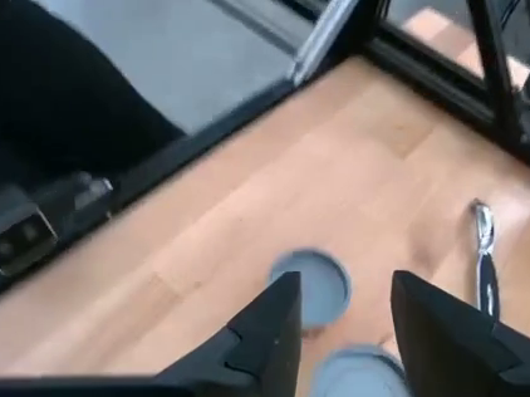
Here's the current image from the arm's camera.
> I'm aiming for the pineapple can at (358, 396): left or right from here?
right
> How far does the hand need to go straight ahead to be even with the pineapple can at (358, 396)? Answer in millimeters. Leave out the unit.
78
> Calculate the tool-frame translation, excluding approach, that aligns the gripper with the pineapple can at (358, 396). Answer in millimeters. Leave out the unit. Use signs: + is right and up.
(15, -109)
